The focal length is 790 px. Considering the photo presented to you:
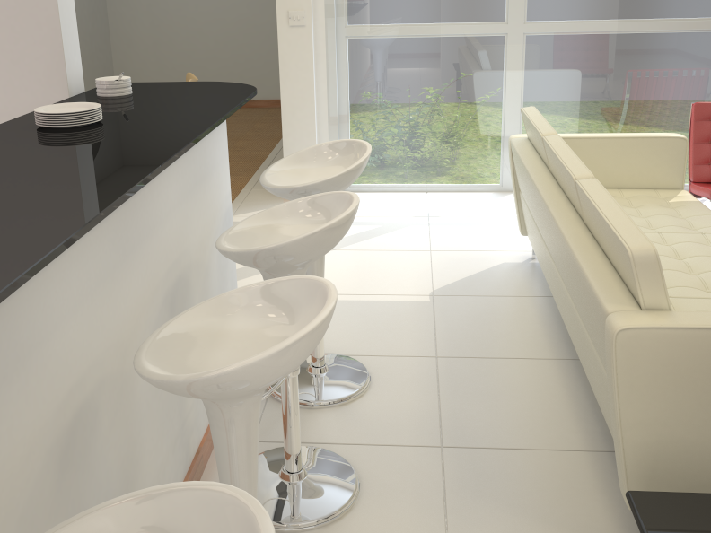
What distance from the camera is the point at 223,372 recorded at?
151 centimetres

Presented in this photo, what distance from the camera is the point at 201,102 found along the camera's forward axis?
115 inches

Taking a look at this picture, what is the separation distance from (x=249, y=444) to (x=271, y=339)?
0.78 ft

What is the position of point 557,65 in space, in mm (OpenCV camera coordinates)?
(1476, -1468, 5756)

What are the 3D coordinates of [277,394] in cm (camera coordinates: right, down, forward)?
(-32, 52, 328)

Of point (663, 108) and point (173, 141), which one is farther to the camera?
point (663, 108)

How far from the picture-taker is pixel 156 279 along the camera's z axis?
7.58ft

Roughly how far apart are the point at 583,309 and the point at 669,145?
6.81ft

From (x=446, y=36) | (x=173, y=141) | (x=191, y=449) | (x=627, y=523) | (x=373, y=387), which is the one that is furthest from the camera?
(x=446, y=36)

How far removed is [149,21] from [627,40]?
20.7 ft

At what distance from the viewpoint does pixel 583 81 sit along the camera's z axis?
19.0 ft

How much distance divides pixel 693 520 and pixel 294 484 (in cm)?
125

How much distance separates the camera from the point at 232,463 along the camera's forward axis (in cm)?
179

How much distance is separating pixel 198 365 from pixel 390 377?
1.85 metres

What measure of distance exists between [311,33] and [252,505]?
499 centimetres

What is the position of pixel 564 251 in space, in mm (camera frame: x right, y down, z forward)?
(769, -56, 2948)

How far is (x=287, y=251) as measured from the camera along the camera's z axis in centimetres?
221

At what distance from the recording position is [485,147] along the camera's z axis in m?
6.01

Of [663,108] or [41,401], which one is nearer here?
[41,401]

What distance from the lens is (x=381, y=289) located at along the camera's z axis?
435 centimetres

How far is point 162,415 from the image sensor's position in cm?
239

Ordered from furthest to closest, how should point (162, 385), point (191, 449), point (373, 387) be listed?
point (373, 387) → point (191, 449) → point (162, 385)
